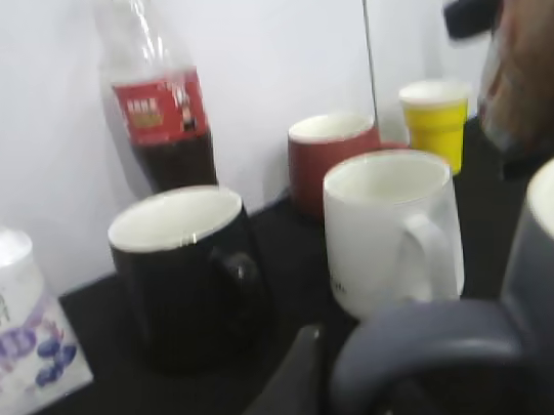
[request] Looking at the black mug at (x=189, y=266), how wide is it in centimetres?
[reply] About 7.9 centimetres
[request] camera to the red mug at (x=328, y=154) distance pls
In centimetres, please.
[reply] About 42.4 centimetres
[request] The black mug at (x=189, y=266) length in centimetres?
[reply] About 11.8 centimetres
[request] For this image, determine the depth of the white mug at (x=394, y=236). In centimetres, please.
[reply] About 28.6 centimetres
